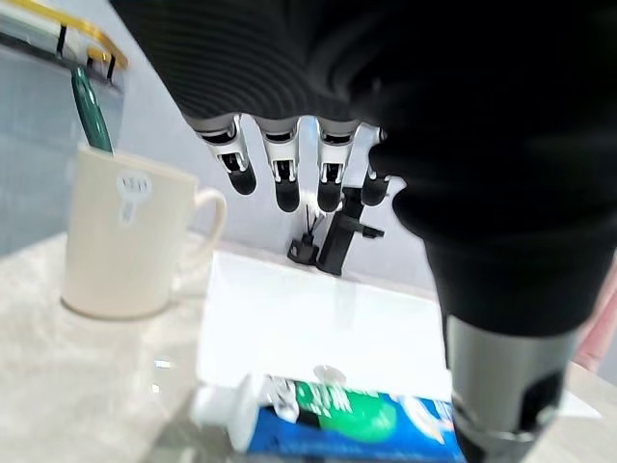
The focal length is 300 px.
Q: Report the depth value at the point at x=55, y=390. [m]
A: around 0.167 m
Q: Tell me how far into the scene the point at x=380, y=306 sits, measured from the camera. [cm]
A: around 60.3 cm
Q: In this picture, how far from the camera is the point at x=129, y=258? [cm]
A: around 24.4 cm
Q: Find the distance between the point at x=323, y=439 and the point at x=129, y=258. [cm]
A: around 19.8 cm
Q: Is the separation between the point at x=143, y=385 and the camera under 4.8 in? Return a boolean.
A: false
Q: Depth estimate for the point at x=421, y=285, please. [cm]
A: around 75.0 cm
